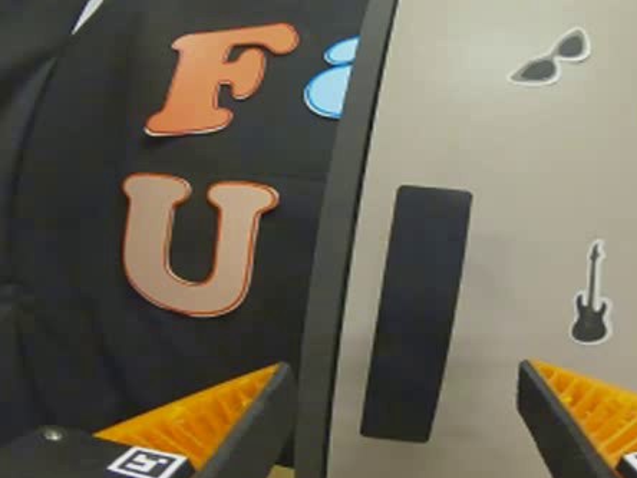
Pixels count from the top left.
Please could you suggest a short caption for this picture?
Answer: Robot gripper facing a stickered panel
distance camera the handle at x=416, y=313
Measure in cm.
Answer: 18.4cm
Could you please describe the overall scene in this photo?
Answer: A gripper with ribbed fingers reaches towards a light panel that has a dark vertical strip and stickers of sunglasses and a guitar. To the left, a dark cloth backdrop is decorated with large letter cutouts and part of a blue shape.
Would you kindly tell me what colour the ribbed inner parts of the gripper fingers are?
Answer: Yellow-orange
